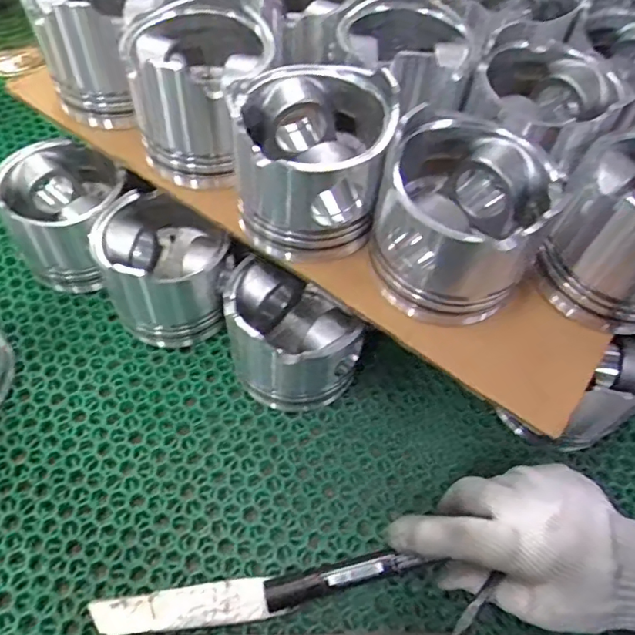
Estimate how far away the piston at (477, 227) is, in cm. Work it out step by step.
Endpoints: (487, 120), (432, 322)
Actual span ~ 12.1 cm
Span in the image = sqrt((487 - 432)**2 + (322 - 120)**2) = 209 px
Focal length ~ 550 px
Depth = focal length * actual span / span in the image = 550 * 12.1 / 209 = 31.8 cm
